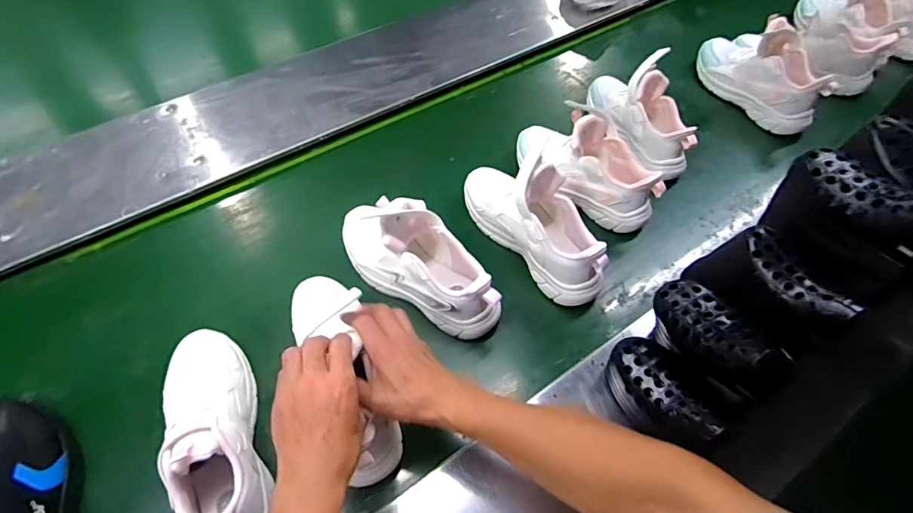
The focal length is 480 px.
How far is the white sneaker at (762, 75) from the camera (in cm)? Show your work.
Edges: (697, 76), (830, 77)
Physical size across the view ≈ 25.7 cm
Apparent size = √((830 - 697)² + (77 - 76)²) = 133 px
Distance = focal length · physical size / apparent size = 480 · 25.7 / 133 = 92.8 cm
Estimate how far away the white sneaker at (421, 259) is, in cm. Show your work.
Edges: (363, 205), (479, 337)
Physical size across the view ≈ 24.3 cm
Apparent size = √((479 - 363)² + (337 - 205)²) = 176 px
Distance = focal length · physical size / apparent size = 480 · 24.3 / 176 = 66.3 cm
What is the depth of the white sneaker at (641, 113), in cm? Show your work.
Edges: (633, 73), (680, 175)
Physical size across the view ≈ 19.9 cm
Apparent size = √((680 - 633)² + (175 - 73)²) = 112 px
Distance = focal length · physical size / apparent size = 480 · 19.9 / 112 = 85.3 cm
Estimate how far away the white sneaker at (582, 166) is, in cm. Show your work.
Edges: (524, 129), (647, 221)
Physical size across the view ≈ 24.6 cm
Apparent size = √((647 - 524)² + (221 - 129)²) = 154 px
Distance = focal length · physical size / apparent size = 480 · 24.6 / 154 = 76.7 cm
